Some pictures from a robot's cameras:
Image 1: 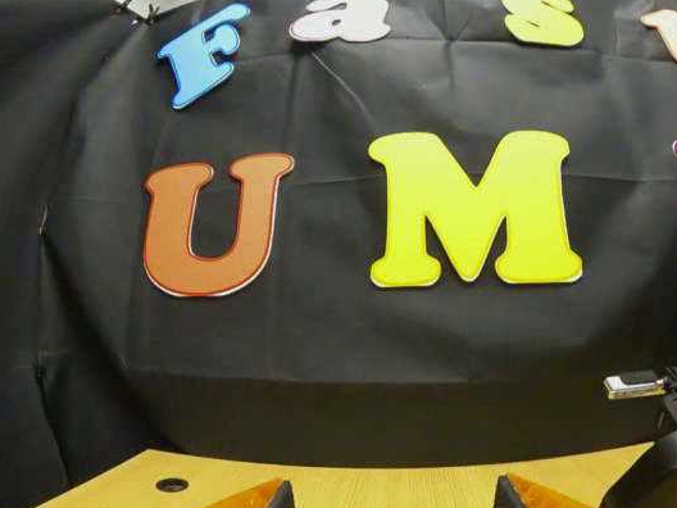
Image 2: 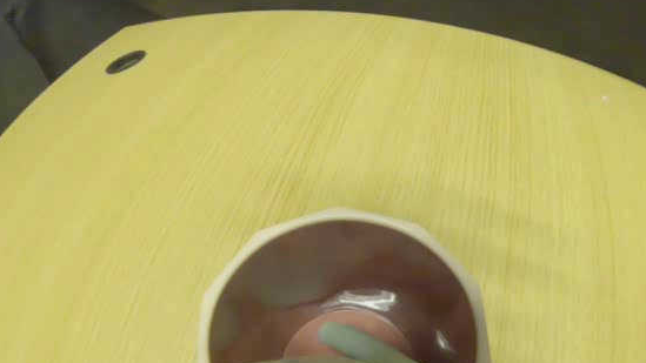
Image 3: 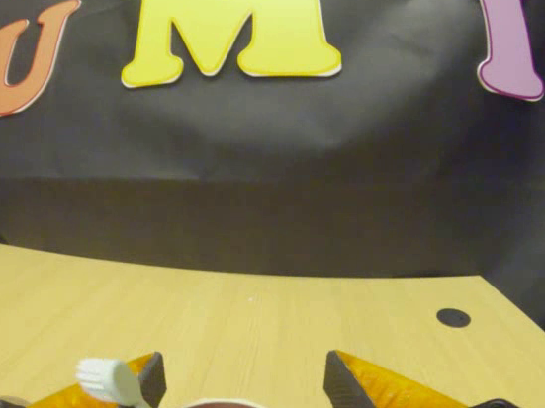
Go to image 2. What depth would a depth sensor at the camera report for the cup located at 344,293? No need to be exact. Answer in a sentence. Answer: The estimated depth of the cup located at 344,293 from the camera is 16cm.
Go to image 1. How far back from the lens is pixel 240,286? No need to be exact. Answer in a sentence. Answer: The depth of pixel 240,286 is 65cm.
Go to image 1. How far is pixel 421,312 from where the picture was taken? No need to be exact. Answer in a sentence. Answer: The distance between the lens and pixel 421,312 is 61cm.
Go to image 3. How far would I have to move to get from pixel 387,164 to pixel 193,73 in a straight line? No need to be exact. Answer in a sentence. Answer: From pixel 387,164 to pixel 193,73 it is 32cm.
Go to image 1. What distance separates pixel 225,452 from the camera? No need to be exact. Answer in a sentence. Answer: By my estimate, pixel 225,452 is 60cm from the camera.
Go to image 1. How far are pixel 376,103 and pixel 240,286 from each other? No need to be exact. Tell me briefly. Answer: Straight-line distance, pixel 376,103 to pixel 240,286: 44cm.
